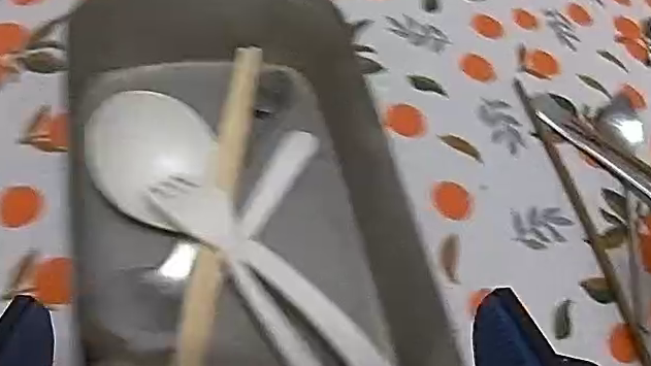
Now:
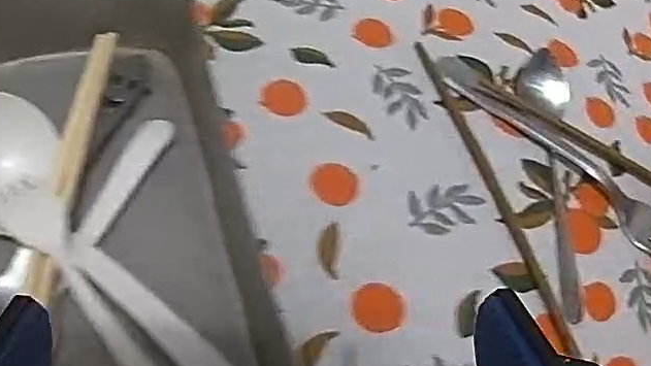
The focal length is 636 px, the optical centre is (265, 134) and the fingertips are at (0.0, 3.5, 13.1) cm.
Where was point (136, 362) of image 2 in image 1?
[295, 348]
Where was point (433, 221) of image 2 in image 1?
[533, 237]
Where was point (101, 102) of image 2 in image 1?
[251, 111]
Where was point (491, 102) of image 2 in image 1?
[577, 137]
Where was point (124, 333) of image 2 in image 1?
[284, 322]
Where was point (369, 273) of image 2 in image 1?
[482, 280]
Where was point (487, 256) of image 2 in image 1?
[576, 270]
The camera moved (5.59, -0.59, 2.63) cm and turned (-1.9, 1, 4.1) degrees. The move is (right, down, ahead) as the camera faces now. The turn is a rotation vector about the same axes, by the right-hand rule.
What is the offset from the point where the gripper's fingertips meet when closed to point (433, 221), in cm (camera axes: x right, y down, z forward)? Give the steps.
Match in image 1: (533, 237)
Lens distortion: too large to triangulate
Estimated depth: about 26.5 cm
Right of the camera: about 7.2 cm
Down from the camera: about 3.7 cm
From the fingertips = (right, down, depth) - fingertips = (7.2, 3.7, 26.5) - (0.0, 3.5, 13.1) = (7.2, 0.2, 13.4) cm
Between the fingers? no
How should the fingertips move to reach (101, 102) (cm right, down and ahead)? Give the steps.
Match in image 1: (251, 111)
Lens distortion: small
Without the rotation = (251, 111) rotated by (1.9, -1, -4.1) degrees = (237, 91)
Shift in x = 237 - 101 = 136 px
Pixels from centre = 237 - 265 = -28 px
Depth = (focal length * move right - pixels from centre * move ahead) / shift = (636 * 5.59 - (-28) * 2.63) / 136 = (3555.24 - (-73.64)) / 136 = 3628.88 / 136 = 26.7 cm
Right of the camera = (x - centre x) * depth / focal length = (101 - 265) * 26.7 / 636 = -6.9 cm
Down from the camera = (y - centre y) * depth / focal length = (102 - 134) * 26.7 / 636 = -1.3 cm
From the fingertips = (right, down, depth) - fingertips = (-6.9, -1.3, 26.7) - (0.0, 3.5, 13.1) = (-6.9, -4.8, 13.6) cm
Between the fingers? no
